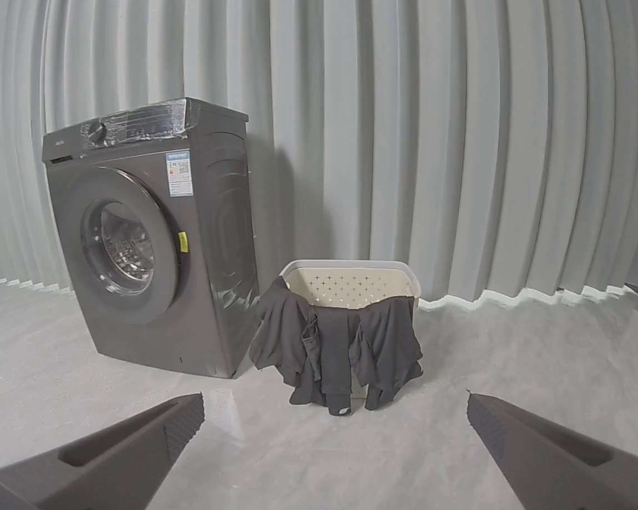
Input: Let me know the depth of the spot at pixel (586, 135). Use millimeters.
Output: It's 954 millimeters away.
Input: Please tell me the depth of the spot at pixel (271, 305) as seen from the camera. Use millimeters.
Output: Approximately 697 millimeters.
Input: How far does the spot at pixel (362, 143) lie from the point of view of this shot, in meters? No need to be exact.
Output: Roughly 1.09 meters from the viewpoint.
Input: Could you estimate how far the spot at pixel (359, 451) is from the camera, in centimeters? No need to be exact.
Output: Its depth is about 64 centimeters.
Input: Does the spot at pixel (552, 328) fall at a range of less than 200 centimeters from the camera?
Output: Yes.
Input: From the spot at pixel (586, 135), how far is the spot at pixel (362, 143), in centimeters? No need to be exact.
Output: Estimated: 108 centimeters.
